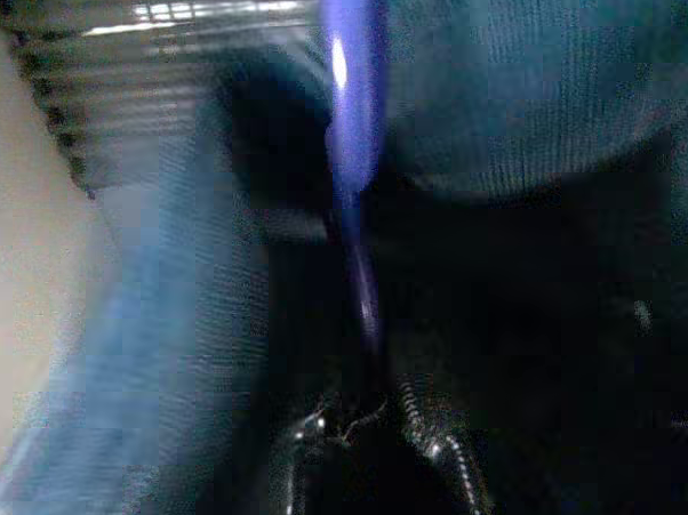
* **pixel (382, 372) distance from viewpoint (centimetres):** 6.6
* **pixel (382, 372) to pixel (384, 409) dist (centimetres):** 0.5
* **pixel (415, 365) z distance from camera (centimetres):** 6.6
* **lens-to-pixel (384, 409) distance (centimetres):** 6.3
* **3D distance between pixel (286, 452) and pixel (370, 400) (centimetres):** 1.3
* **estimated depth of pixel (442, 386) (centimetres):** 6.4
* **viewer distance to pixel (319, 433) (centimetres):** 5.7
